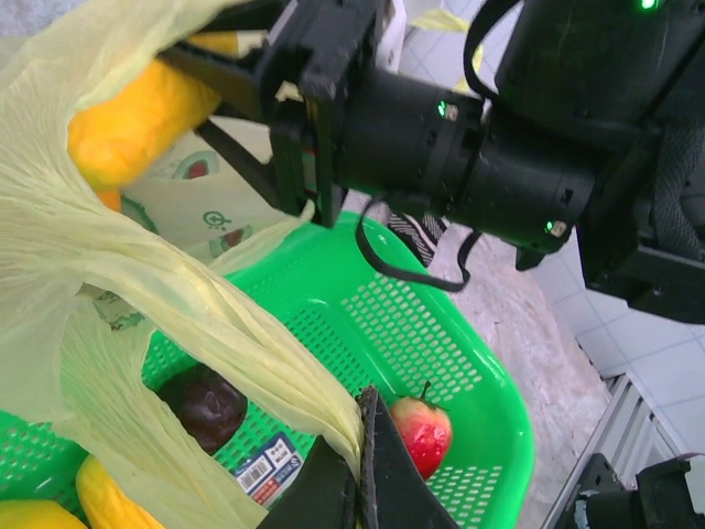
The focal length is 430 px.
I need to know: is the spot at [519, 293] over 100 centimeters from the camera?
No.
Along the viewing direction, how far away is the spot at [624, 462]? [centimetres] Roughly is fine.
Approx. 59 centimeters.
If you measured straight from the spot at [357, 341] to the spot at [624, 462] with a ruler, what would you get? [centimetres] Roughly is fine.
Approx. 45 centimeters.
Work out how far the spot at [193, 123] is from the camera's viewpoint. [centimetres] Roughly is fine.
Approx. 20 centimeters.
